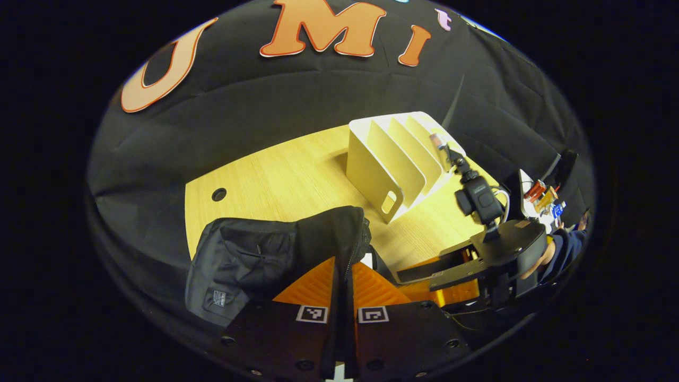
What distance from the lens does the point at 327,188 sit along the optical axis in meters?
0.481

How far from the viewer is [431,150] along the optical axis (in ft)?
1.524

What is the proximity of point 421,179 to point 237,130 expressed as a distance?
0.545 metres

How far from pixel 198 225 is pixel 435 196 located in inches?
29.29

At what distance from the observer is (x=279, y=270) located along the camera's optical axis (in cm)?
26.8

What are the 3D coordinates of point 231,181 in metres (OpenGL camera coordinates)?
(-0.343, 0.052, -0.466)

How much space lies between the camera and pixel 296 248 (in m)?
0.300

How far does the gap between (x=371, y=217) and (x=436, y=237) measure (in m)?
0.204

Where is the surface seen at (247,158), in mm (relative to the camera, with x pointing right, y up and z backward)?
(-320, 152, -530)

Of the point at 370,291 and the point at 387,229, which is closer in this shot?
the point at 370,291

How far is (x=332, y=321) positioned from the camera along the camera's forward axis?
0.061 metres

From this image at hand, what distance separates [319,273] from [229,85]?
494mm

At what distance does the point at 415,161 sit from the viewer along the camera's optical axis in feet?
1.501

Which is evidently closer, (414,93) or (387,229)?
(387,229)

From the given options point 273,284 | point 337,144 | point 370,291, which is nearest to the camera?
point 370,291

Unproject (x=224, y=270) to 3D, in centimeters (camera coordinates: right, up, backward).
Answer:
(-22.4, -16.8, -25.0)

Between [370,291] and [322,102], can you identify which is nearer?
[370,291]

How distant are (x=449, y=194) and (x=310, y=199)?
472mm

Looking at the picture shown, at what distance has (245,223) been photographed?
31.6 cm

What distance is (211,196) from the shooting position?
42.5cm

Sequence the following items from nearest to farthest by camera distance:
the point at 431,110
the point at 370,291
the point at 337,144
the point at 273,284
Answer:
1. the point at 370,291
2. the point at 273,284
3. the point at 337,144
4. the point at 431,110

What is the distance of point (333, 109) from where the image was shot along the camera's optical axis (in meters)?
0.556

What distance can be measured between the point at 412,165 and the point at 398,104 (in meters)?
0.537
